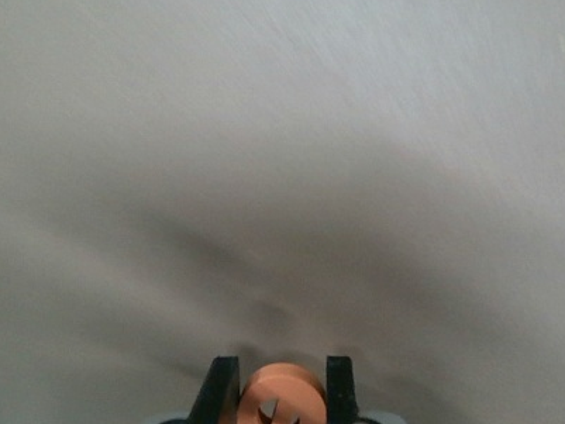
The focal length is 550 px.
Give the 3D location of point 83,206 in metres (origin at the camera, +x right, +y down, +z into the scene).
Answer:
(-0.063, -0.002, 0.178)

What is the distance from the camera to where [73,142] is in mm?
175

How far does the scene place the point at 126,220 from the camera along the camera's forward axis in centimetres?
17.8

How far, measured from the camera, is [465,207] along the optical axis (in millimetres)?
166

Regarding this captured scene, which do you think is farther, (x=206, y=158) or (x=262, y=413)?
(x=206, y=158)

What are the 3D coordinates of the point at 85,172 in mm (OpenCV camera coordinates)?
(-62, -13, 176)

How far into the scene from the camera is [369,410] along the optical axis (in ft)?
0.567

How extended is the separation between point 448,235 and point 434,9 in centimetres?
6.9

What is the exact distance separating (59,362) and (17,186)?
0.197 feet

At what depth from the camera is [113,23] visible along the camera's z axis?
0.548ft

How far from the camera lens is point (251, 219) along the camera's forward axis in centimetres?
17.3

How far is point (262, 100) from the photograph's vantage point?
16.7 cm

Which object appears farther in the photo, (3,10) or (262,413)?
(3,10)

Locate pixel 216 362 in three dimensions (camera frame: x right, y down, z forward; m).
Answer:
(-0.019, 0.043, 0.159)

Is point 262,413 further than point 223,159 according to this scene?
No

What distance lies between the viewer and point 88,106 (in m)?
0.173

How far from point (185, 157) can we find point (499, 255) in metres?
0.103

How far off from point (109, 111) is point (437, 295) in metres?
0.118

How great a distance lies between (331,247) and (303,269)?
12 mm

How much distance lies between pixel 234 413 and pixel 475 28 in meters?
0.131

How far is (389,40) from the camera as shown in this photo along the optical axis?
15.9cm
